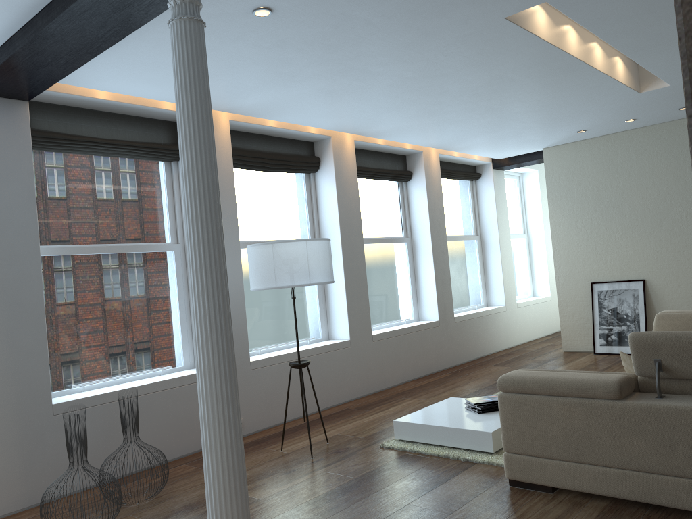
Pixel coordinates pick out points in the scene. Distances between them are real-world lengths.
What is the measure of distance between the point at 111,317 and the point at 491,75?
12.6 feet

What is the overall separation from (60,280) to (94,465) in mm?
1457

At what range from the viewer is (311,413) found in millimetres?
6266

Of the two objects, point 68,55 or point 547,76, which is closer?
point 68,55

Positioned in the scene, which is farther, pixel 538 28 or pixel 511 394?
pixel 538 28

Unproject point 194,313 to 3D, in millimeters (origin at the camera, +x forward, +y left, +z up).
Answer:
(2599, 655, -236)

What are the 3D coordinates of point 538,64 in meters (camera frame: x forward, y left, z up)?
(4.94, -1.58, 1.61)

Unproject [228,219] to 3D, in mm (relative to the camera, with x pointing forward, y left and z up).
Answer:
(5654, 1106, 373)

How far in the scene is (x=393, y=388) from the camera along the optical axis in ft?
23.7

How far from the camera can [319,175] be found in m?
6.99

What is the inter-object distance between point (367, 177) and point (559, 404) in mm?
4686

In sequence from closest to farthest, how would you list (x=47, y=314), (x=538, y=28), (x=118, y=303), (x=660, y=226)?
(x=538, y=28)
(x=47, y=314)
(x=118, y=303)
(x=660, y=226)

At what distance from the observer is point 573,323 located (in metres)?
8.63

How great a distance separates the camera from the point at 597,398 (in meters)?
3.39

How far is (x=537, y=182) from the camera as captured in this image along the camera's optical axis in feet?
36.2

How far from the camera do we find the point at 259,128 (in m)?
6.19

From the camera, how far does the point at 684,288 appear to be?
7664 mm

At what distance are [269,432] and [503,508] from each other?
274 cm

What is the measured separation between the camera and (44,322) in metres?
4.34

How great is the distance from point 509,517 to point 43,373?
3.29 metres

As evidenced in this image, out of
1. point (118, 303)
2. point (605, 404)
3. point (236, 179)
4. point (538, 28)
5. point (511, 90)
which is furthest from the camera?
point (236, 179)

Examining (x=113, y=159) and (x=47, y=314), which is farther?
(x=113, y=159)

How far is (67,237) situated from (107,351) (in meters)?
0.99
